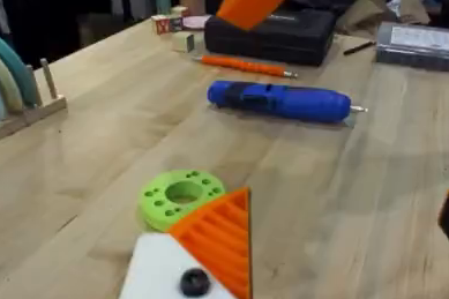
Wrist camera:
<question>how long is the thing, the chunky blue cylindrical screwdriver at <311, 104>
(in cm) Just the number.</question>
<answer>24.1</answer>
<question>How wide must the gripper open to fit around the chunky blue cylindrical screwdriver at <311, 104> in cm? Just the number.</question>
<answer>4.2</answer>
<question>Between the chunky blue cylindrical screwdriver at <311, 104> and the round green disc at <181, 189>, what's closest to the camera?</question>
<answer>round green disc</answer>
